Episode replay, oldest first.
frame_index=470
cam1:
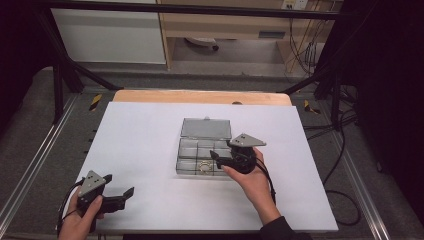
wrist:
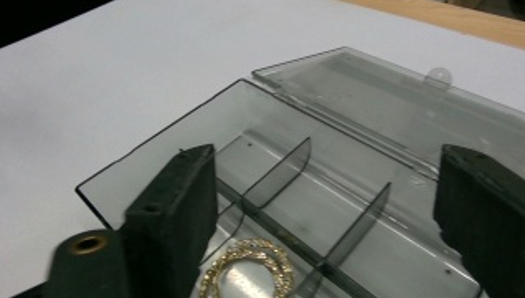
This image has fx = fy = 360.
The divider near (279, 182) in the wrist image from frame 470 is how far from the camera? 22.4cm
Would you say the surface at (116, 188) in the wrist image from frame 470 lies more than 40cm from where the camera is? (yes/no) No
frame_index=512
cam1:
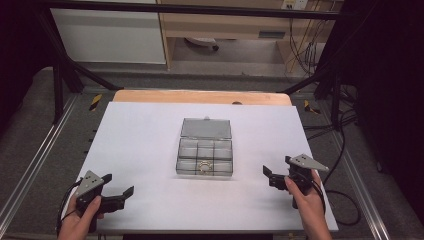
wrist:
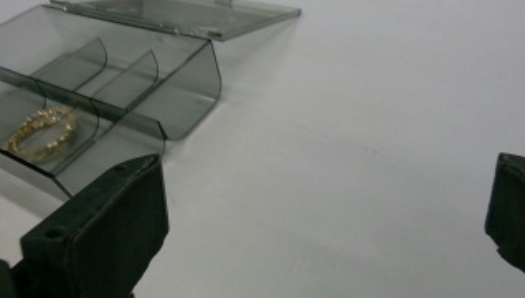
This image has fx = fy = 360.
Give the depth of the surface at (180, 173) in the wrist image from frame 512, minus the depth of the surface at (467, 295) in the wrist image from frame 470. 5.1cm
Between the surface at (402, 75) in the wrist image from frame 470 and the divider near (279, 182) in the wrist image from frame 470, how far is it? 15.2cm
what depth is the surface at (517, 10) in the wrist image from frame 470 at 144.8cm
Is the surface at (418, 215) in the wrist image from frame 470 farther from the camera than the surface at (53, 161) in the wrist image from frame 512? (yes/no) No
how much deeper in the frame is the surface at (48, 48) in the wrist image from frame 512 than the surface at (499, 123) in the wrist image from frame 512 12.0cm
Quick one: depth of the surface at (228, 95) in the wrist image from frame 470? 24.1cm
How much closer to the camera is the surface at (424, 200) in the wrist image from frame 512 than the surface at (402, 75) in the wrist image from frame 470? 11.4cm
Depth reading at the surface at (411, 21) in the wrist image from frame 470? 35.6cm
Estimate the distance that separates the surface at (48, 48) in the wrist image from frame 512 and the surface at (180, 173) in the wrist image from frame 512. 20.1cm
